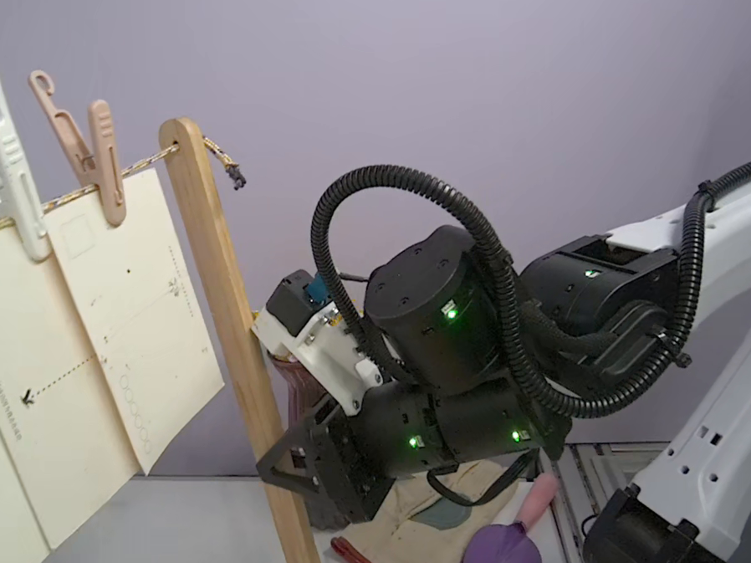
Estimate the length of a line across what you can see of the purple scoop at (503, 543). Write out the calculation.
Physical span ≈ 6.5 cm
Opposite edges: (473, 538), (537, 550)
Span in pixels = √((537 − 473)² + (550 − 538)²) = 65 px
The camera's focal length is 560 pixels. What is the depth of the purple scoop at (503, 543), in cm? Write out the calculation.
Depth = focal length × physical span / span in pixels = 560 × 6.5 / 65 = 56.0 cm
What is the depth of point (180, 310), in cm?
35.6
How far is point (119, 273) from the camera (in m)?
0.31
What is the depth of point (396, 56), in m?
0.64
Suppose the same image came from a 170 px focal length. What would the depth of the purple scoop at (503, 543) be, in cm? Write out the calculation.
Depth = focal length × physical span / span in pixels = 170 × 6.5 / 65 = 17.0 cm
